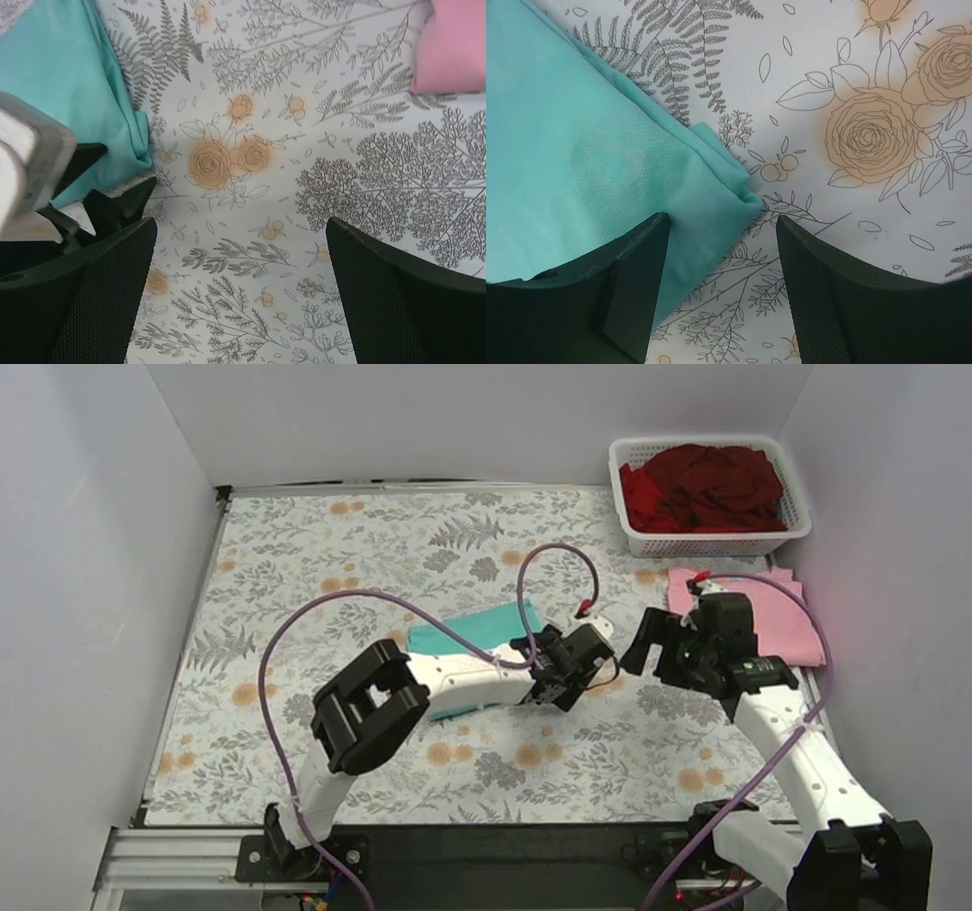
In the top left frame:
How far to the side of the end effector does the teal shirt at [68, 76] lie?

Should be 158 millimetres left.

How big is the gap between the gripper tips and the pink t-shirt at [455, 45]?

154 millimetres, roughly.

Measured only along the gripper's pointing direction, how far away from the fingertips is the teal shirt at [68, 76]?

Around 166 millimetres to go.

